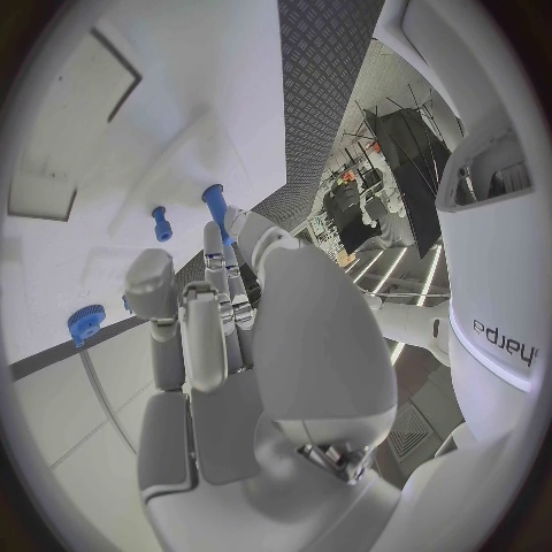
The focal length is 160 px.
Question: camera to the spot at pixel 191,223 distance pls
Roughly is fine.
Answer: 152 mm

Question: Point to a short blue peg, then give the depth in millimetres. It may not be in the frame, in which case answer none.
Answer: 160,222, 96 mm

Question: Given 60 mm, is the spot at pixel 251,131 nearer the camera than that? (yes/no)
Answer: No

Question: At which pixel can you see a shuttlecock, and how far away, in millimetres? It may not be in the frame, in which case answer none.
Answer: none

